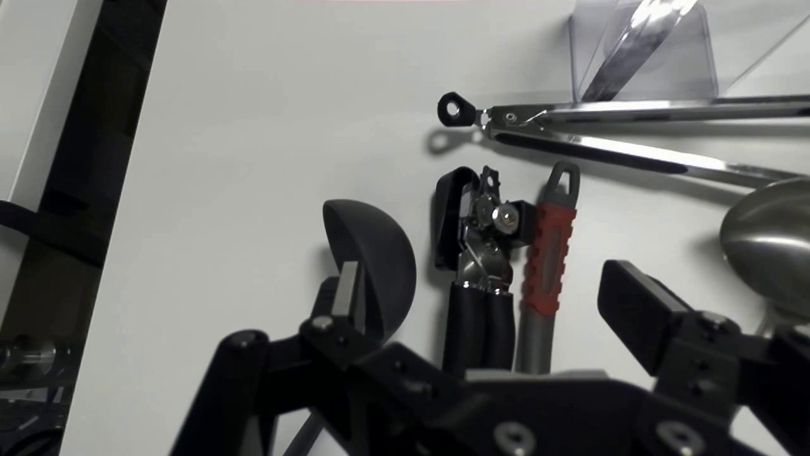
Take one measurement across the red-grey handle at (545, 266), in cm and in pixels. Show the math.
Physical size ≈ 2.4 cm
Endpoints: (526, 263), (564, 270)
Size in the image = √((564 - 526)² + (270 - 263)²) = 39 px
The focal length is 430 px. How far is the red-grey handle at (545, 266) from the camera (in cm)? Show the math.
Depth = focal length × physical size / size in the image = 430 × 2.4 / 39 = 26.5 cm
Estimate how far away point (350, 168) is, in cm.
32.3
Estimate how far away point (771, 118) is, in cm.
28.3
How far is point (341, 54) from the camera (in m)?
0.356
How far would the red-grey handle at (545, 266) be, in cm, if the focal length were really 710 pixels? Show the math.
Depth = focal length × physical size / size in the image = 710 × 2.4 / 39 = 43.7 cm
